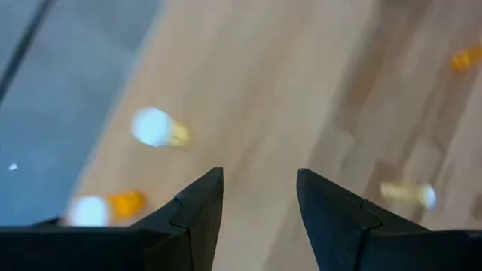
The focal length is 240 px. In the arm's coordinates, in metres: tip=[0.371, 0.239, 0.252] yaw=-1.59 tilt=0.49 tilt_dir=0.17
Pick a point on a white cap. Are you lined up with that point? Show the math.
White cap: pixel (153, 124)
Spot straight below the gripper: (267, 174)
Offset right in the picture ≈ -0.080 m
Offset up in the picture ≈ 0.036 m
Picture right, in the arm's axes = (cos(yaw), sin(yaw)) = (cos(-1.59), sin(-1.59)) = (-0.019, -1.000)
Picture up, in the arm's axes = (-sin(yaw), cos(yaw)) = (1.000, -0.019)
Move = offset right · picture right + offset up · picture up = -0.080 · (-0.019, -1.000) + 0.036 · (1.000, -0.019) = (0.038, 0.079) m
Target = tip + move = (0.371, 0.239) + (0.038, 0.079) = (0.409, 0.318) m
Length of the move = √(0.038² + 0.079²) = 0.088 m
Lined up (within 0.02 m)? 0.088 ≥ 0.02, so no
